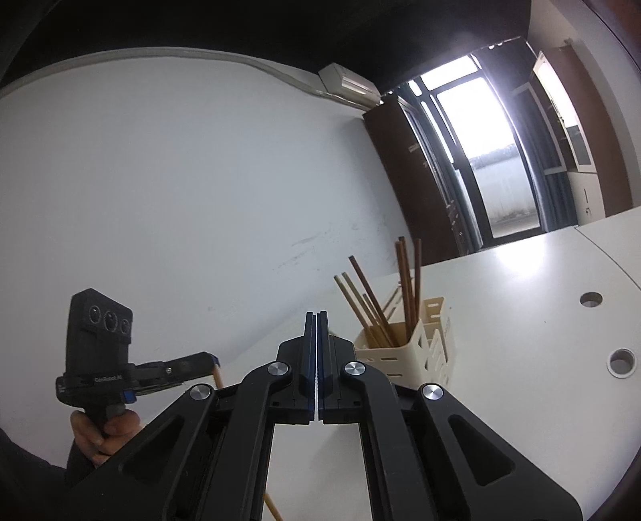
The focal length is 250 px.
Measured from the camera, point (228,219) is 91.8 cm away.
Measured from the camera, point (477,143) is 216.6 cm away.
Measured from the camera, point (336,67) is 157.6 cm away.
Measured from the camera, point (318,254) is 123.4 cm away.
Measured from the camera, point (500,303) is 39.0 cm away.
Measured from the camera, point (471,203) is 244.3 cm away.
